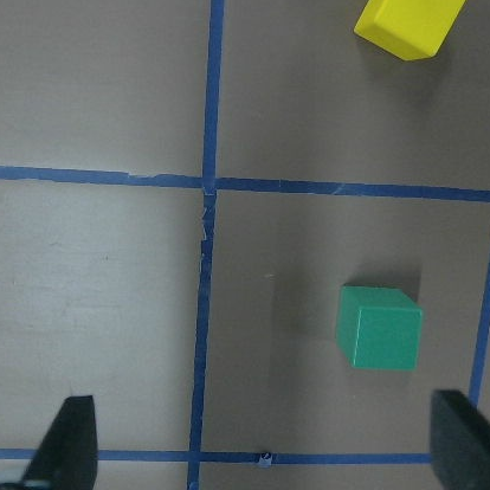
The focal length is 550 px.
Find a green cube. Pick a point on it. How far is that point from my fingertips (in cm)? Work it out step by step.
Where the fingertips would meet: at (258, 405), depth ≈ 16.0 cm
Green cube: at (380, 328), depth ≈ 40.8 cm
Forward = object depth − fingertip depth = 40.8 − 16.0 = 24.8 cm
Right of the fingertips ≈ 11.0 cm
Down from the fingertips ≈ 3.2 cm
Distance = √(forward² + right² + down²) = √(24.8² + 11.0² + 3.2²) = 27.3 cm
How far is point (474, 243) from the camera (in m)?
0.45
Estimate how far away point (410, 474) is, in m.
0.49
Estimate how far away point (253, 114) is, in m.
0.42
